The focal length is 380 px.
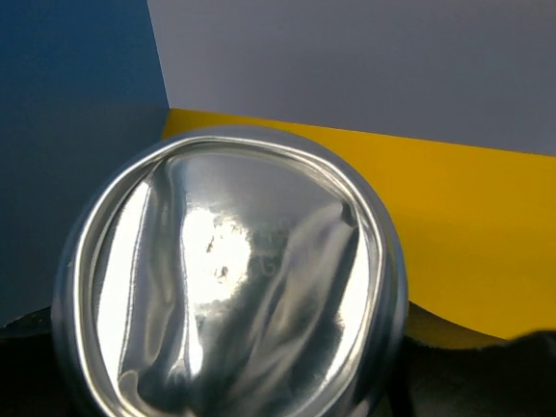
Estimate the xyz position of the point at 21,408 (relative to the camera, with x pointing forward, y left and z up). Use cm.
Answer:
(2.8, 2.0, -1.6)

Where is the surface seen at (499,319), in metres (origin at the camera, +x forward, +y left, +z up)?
(0.235, -0.137, -0.069)

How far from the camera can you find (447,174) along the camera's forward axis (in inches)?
11.21

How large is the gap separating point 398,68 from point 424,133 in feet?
0.335

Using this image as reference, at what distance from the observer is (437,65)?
37.8 cm

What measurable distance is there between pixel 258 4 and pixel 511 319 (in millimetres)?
324

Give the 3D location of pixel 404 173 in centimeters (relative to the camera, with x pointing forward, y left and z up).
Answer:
(28.1, -9.3, 2.6)

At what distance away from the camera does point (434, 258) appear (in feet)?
0.823

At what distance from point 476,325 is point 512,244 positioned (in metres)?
0.068

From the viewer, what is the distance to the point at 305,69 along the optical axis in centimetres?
40.3

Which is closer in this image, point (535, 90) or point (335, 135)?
point (335, 135)

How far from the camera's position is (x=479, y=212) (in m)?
0.271

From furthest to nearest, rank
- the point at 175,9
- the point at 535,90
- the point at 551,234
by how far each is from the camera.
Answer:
1. the point at 535,90
2. the point at 175,9
3. the point at 551,234

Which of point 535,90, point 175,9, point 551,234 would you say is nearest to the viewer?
point 551,234

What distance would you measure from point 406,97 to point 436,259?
23.2cm

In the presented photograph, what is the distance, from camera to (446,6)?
1.070 feet

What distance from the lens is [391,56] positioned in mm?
376

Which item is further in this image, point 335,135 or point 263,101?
point 263,101

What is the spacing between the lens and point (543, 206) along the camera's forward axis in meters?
0.278

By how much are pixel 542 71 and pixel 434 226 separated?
0.233 meters

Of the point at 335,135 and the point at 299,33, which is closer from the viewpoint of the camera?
the point at 335,135

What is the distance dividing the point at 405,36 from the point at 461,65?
0.068 metres

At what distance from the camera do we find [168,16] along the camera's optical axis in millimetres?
369
